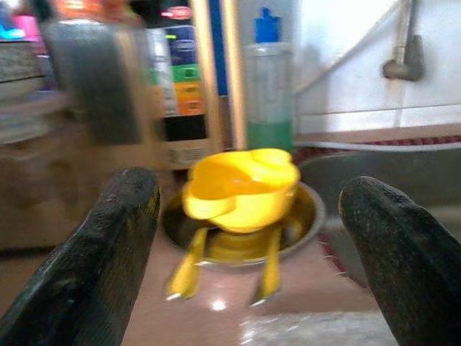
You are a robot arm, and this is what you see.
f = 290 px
the yellow bowl span across - 106 mm
the yellow bowl camera distance - 254 mm
